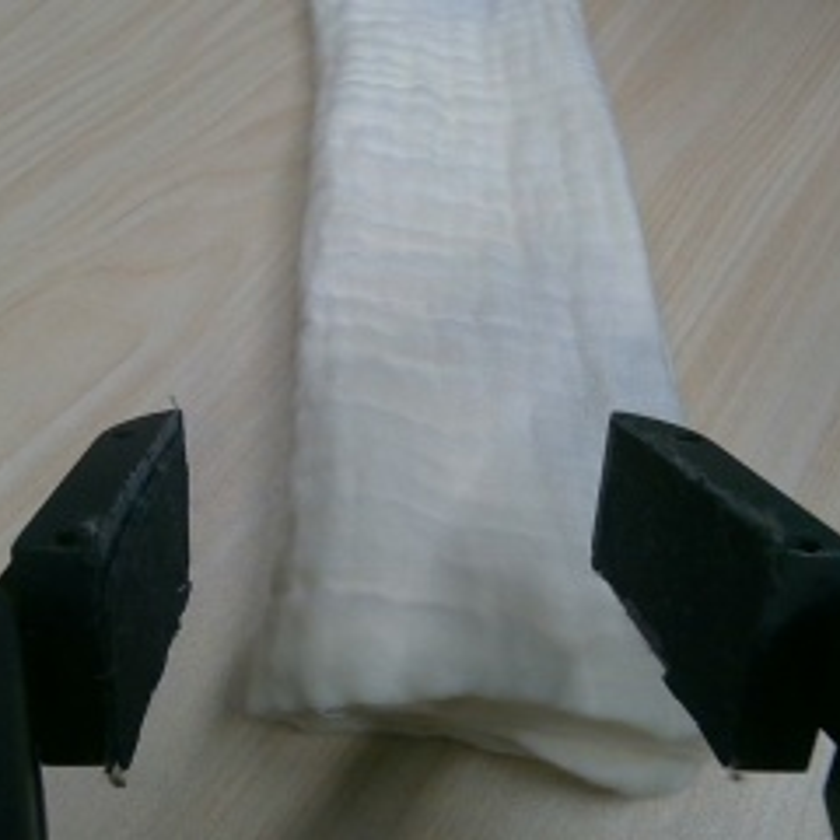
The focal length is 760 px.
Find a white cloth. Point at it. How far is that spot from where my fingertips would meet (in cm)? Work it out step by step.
Where the fingertips would meet: pixel (394, 470), depth ~ 11.4 cm
White cloth: pixel (449, 628), depth ~ 13.3 cm
Forward = object depth - fingertip depth = 13.3 - 11.4 = 1.9 cm
Right of the fingertips ~ 1.1 cm
Down from the fingertips ~ 2.9 cm
Distance = sqrt(forward**2 + right**2 + down**2) = sqrt(1.9**2 + 1.1**2 + 2.9**2) = 3.6 cm
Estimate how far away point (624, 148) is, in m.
0.197
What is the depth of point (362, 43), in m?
0.218
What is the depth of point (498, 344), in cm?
16.4
